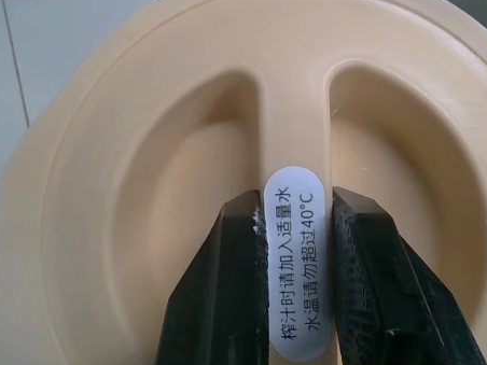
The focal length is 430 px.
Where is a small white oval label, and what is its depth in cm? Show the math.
Location: (293, 192)
Opposite edges: (292, 167), (301, 361)
Size in pixels = √((301 − 292)² + (361 − 167)²) = 194 px
Physical size ≈ 4.1 cm
Depth = focal length × physical size ÷ size in pixels = 430 × 4.1 ÷ 194 = 9.1 cm
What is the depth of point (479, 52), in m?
0.104
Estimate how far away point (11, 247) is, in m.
0.096
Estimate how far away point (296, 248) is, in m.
0.089
